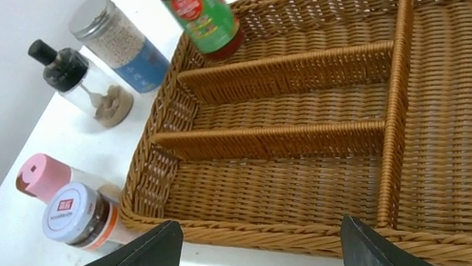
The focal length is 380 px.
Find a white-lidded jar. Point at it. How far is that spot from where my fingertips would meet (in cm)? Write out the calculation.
Where the fingertips would meet: at (260, 227), depth ~ 14.9 cm
White-lidded jar: at (79, 217), depth ~ 35.6 cm
Ahead = object depth - fingertip depth = 35.6 - 14.9 = 20.7 cm
Right of the fingertips ~ -18.0 cm
Down from the fingertips ~ 1.8 cm
Straight-line distance = sqrt(ahead**2 + right**2 + down**2) = sqrt(20.7**2 + (-18.0)**2 + 1.8**2) = 27.5 cm
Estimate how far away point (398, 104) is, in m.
0.300
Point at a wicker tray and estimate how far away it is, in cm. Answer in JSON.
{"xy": [291, 136], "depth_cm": 34.3}
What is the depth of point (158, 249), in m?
0.120
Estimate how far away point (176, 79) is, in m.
0.443
